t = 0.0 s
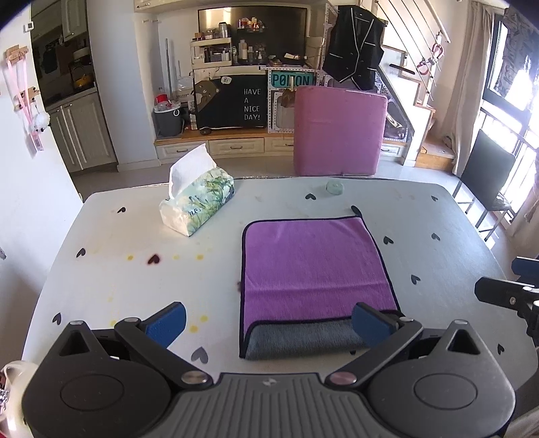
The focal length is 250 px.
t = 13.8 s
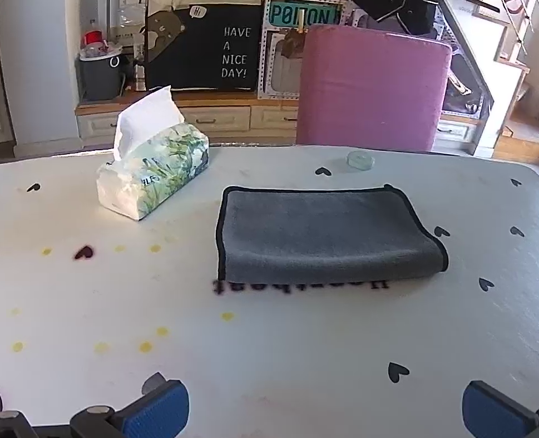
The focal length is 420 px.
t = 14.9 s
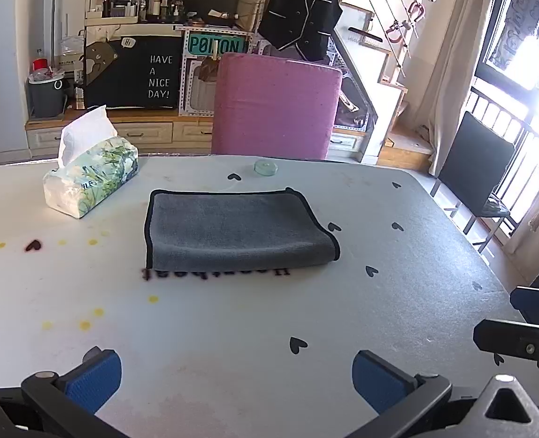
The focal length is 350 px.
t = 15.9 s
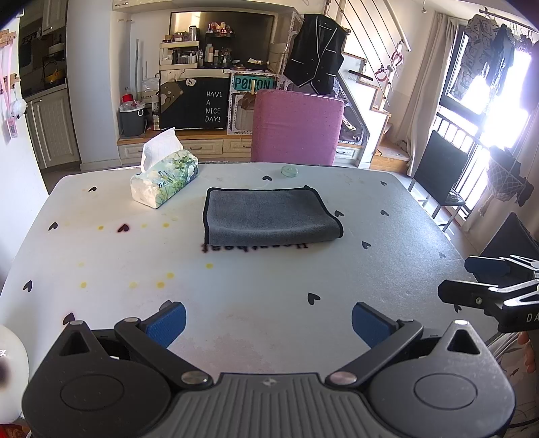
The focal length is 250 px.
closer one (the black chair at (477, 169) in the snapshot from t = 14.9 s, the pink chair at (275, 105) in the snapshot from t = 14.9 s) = black chair
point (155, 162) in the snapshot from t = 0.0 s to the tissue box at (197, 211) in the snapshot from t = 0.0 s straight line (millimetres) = 1933
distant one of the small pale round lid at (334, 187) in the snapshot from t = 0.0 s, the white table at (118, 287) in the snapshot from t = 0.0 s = small pale round lid
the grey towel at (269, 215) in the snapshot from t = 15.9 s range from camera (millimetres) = 559
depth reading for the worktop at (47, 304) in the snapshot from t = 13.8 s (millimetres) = 448
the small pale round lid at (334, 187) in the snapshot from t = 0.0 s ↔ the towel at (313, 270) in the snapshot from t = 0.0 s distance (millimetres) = 278
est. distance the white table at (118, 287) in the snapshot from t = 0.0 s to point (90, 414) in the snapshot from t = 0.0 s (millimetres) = 480
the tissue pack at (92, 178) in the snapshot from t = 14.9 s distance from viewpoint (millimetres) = 521
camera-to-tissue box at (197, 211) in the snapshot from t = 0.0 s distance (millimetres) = 505
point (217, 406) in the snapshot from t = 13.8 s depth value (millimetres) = 366
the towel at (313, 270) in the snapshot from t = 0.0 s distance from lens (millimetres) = 476
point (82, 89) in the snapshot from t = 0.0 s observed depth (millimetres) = 1406
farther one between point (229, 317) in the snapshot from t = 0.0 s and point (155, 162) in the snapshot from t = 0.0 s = point (155, 162) in the snapshot from t = 0.0 s
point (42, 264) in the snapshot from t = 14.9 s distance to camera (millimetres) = 431
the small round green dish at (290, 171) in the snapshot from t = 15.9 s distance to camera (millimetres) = 719
